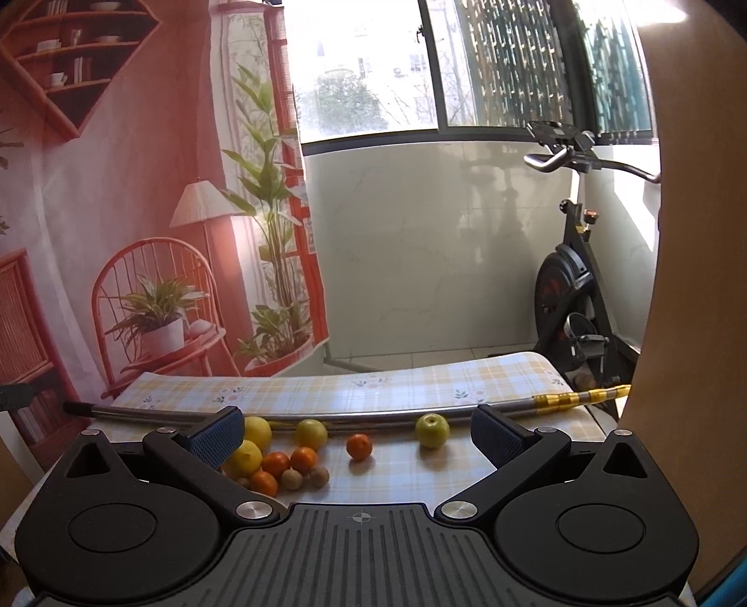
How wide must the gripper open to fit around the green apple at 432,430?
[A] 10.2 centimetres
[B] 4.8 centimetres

[B]

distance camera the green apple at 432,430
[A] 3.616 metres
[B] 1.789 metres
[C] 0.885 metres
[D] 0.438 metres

[D]

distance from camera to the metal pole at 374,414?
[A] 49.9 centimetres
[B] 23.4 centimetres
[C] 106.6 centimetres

[A]

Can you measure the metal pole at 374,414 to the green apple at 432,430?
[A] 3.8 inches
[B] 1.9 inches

[A]

